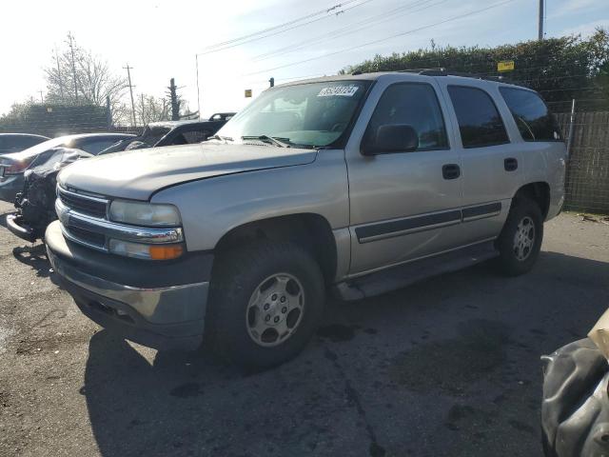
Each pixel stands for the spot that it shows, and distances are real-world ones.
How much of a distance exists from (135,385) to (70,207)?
4.07 ft

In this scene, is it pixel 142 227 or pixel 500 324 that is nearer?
pixel 142 227

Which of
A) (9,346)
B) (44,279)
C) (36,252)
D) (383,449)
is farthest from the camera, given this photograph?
(36,252)

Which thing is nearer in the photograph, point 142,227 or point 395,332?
point 142,227

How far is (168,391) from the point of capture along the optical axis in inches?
123

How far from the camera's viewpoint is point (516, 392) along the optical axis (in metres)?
3.12

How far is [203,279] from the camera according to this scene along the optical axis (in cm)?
284

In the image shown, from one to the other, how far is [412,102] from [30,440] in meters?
3.52

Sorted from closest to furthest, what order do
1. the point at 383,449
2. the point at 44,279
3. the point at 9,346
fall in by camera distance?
the point at 383,449, the point at 9,346, the point at 44,279

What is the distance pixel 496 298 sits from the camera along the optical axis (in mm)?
4801

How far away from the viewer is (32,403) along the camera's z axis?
3.00 meters

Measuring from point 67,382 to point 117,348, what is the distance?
0.50m

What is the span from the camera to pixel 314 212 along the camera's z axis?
3.33 meters

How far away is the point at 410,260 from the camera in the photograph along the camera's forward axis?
4191 mm

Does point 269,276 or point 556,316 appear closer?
point 269,276

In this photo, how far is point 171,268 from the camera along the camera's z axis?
2.77 m

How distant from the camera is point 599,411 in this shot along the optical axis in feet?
5.46

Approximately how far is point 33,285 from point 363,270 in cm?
345

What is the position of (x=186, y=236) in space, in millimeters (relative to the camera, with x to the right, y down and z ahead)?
(-649, 44, 2775)

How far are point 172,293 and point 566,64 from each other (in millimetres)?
12216

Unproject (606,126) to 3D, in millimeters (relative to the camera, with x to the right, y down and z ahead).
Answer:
(5298, -1794, 8883)

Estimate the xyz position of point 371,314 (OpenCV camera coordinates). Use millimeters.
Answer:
(583, 748, 4398)

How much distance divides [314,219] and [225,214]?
0.75 m
